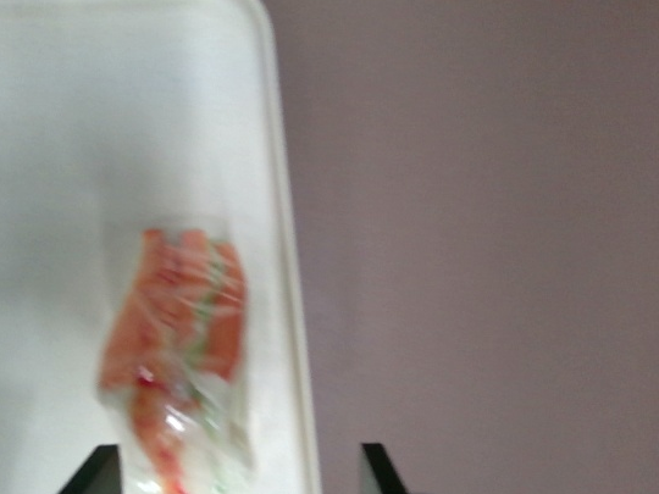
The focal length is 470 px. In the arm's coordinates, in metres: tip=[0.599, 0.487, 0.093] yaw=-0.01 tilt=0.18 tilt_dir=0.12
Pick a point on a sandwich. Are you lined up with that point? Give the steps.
Sandwich: pixel (177, 365)
Going straight down, the gripper lands at: (228, 391)
Offset right in the picture ≈ -0.023 m
Offset up in the picture ≈ 0.017 m
Picture right, in the arm's axes = (cos(yaw), sin(yaw)) = (cos(-0.01), sin(-0.01)) = (1.000, -0.010)
Picture up, in the arm's axes = (-sin(yaw), cos(yaw)) = (0.010, 1.000)
Move = offset right × picture right + offset up × picture up = -0.023 × (1.000, -0.010) + 0.017 × (0.010, 1.000) = (-0.023, 0.017) m
Goal = tip + move = (0.599, 0.487) + (-0.023, 0.017) = (0.576, 0.504) m
Length of the move = √((-0.023)² + 0.017²) = 0.029 m
Lined up (within 0.02 m)? 0.029 ≥ 0.02, so no
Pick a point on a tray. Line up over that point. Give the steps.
Tray: pixel (25, 182)
Going straight down, the gripper lands at: (228, 391)
Offset right in the picture ≈ -0.093 m
Offset up in the picture ≈ 0.101 m
Picture right, in the arm's axes = (cos(yaw), sin(yaw)) = (cos(-0.01), sin(-0.01)) = (1.000, -0.010)
Picture up, in the arm's axes = (-sin(yaw), cos(yaw)) = (0.010, 1.000)
Move = offset right × picture right + offset up × picture up = -0.093 × (1.000, -0.010) + 0.101 × (0.010, 1.000) = (-0.092, 0.102) m
Goal = tip + move = (0.599, 0.487) + (-0.092, 0.102) = (0.507, 0.589) m
Length of the move = √((-0.092)² + 0.102²) = 0.137 m
Lined up before the move (within 0.02 m)? 0.137 ≥ 0.02, so no
